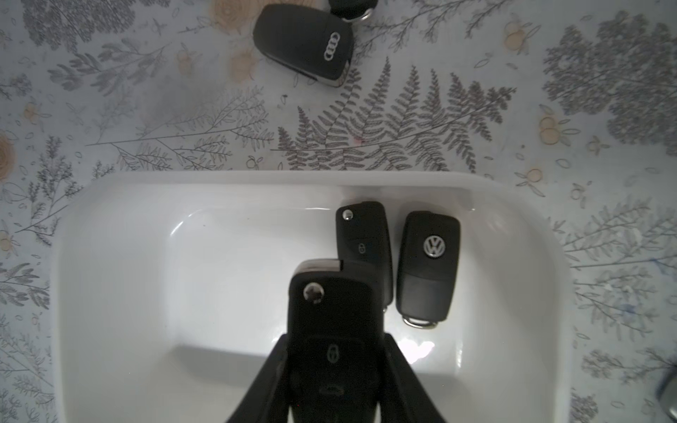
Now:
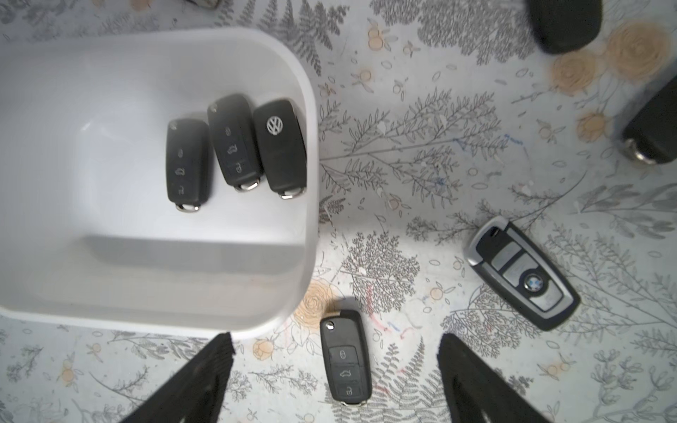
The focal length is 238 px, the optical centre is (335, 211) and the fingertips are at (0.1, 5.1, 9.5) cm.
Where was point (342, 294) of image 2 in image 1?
out of view
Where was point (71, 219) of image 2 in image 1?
[160, 331]
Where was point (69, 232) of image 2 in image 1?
[159, 348]
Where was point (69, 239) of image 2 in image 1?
[159, 356]
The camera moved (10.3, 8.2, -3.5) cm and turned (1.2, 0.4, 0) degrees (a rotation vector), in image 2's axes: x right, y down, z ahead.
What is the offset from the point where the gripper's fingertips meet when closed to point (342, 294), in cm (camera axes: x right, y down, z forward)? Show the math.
Match in image 1: out of view, so can't triangulate
Depth by eye ≈ 19.4 cm
Right of the camera ≈ 0.6 cm
Down from the camera ≈ 6.3 cm
Offset = (right, down, depth) - fingertips = (0.6, 6.3, 19.4) - (0.1, 5.1, 9.5) = (0.5, 1.2, 9.9) cm
Would closing now pinch that exact spot? no
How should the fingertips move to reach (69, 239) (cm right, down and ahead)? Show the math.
Match in image 1: (159, 356)
Lens distortion: small
Corrected for the turn = (159, 356) rotated by (-1.2, -0.4, 0) degrees = (154, 364)
Disparity in y = 364 - 239 = 125 px
Pixels from centre = 364 - 211 = 153 px
Depth = (focal length * move down - pixels from centre * move ahead) / disparity = (238 * 8.2 - 153 * (-3.5)) / 125 = (1951.6 - (-535.5)) / 125 = 2487.1 / 125 = 19.9 cm
Right of the camera ≈ -22.3 cm
Down from the camera ≈ 2.2 cm
Offset = (right, down, depth) - fingertips = (-22.3, 2.2, 19.9) - (0.1, 5.1, 9.5) = (-22.4, -2.9, 10.4) cm
Would closing now pinch that exact spot? no
